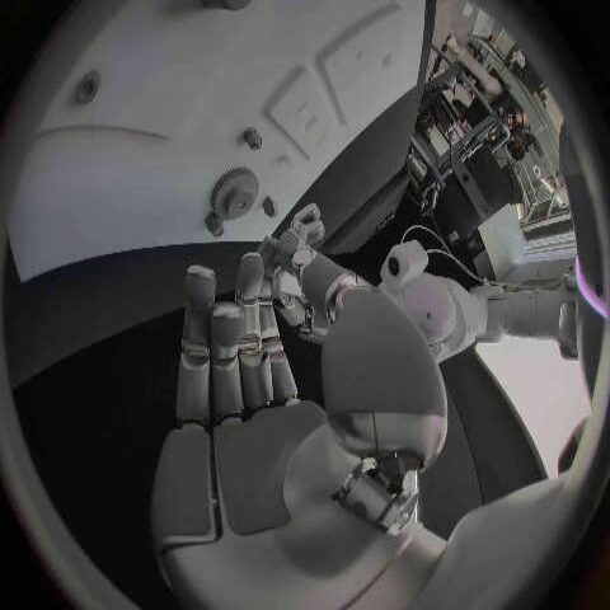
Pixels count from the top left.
1. Could you estimate how far point x=343, y=210 is from the camera (metres)? No need to be exact.
0.53m
2. How much distance separates the camera from point x=389, y=135 (metres)? No need to be exact.
0.27m
3. Let me know whether point x=332, y=150 is farther from the camera than 0.13m. Return a boolean.
true
4. For point x=308, y=172 and point x=273, y=168, how much farther from the camera is the first (metres)? No need to be exact.
0.05m
5. Answer this for the image: point x=230, y=267 closer to the camera than point x=196, y=168? Return a boolean.
false
